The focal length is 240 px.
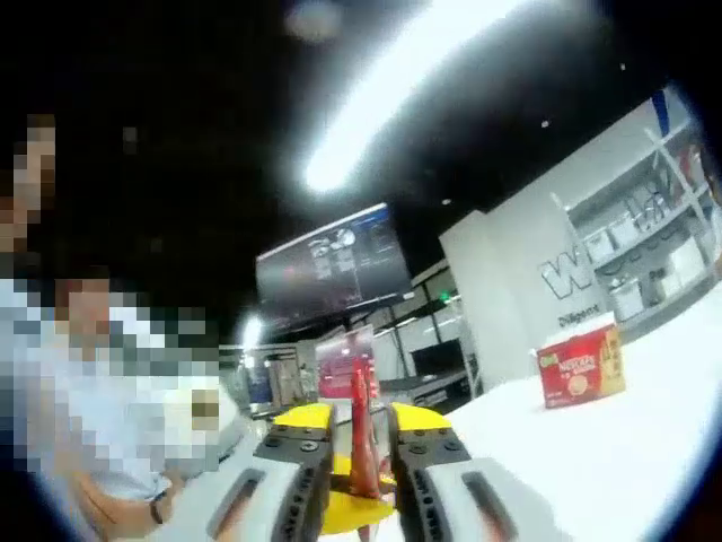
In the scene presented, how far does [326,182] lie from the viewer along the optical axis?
5.963ft

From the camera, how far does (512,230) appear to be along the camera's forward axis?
8.054 feet

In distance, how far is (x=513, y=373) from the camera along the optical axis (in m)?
2.198

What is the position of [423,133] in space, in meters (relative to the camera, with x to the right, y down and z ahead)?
(0.524, -1.367, 1.681)

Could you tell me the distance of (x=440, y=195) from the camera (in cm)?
245.3

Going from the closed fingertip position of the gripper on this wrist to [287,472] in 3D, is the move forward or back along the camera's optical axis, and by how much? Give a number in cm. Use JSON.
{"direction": "back", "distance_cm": 7.3}

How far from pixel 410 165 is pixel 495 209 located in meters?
1.436

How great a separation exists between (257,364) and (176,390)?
5.498 metres

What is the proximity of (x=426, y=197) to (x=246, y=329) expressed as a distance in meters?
4.193

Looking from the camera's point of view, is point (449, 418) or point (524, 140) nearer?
point (449, 418)

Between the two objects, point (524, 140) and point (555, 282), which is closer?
point (524, 140)

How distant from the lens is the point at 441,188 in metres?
2.336

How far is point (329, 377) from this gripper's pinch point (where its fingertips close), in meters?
0.764

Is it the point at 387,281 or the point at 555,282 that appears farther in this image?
the point at 555,282

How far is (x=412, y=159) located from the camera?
76.78 inches

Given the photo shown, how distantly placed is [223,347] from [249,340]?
0.592 meters

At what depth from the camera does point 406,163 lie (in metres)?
1.989

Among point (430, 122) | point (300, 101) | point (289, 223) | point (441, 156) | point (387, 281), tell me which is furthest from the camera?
point (289, 223)

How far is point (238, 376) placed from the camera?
4.298 m

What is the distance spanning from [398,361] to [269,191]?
394.6cm

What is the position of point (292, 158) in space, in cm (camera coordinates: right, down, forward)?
(-58.5, -111.9, 171.3)

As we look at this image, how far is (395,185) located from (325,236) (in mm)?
1719

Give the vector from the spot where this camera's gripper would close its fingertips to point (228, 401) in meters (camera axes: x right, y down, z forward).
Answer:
(-0.113, 0.027, 0.020)

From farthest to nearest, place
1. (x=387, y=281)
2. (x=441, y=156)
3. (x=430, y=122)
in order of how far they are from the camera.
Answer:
(x=441, y=156)
(x=430, y=122)
(x=387, y=281)

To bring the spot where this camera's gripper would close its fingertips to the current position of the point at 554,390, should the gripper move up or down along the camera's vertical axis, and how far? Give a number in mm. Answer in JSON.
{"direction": "down", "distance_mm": 193}

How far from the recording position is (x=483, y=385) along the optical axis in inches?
97.87

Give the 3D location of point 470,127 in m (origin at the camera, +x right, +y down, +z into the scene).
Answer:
(0.968, -1.480, 1.596)
